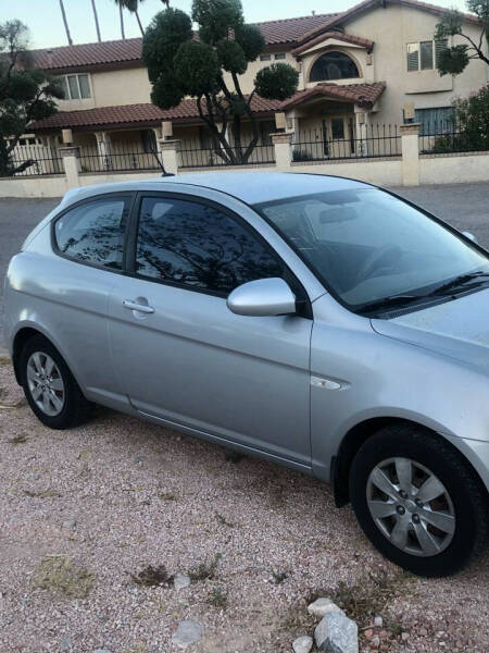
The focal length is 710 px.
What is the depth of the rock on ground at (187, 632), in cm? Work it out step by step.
Edges: (173, 634), (201, 634)
True size ~ 11.1 cm
Size in pixels = 201 - 173 = 28 px
Distance = focal length * true size / size in pixels = 710 * 11.1 / 28 = 281.5 cm
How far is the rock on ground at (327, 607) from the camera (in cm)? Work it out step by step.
Edges: (307, 611), (338, 606)
True size ~ 12.5 cm
Size in pixels = sqrt((338 - 307)**2 + (611 - 606)**2) = 31 px
Distance = focal length * true size / size in pixels = 710 * 12.5 / 31 = 286.3 cm
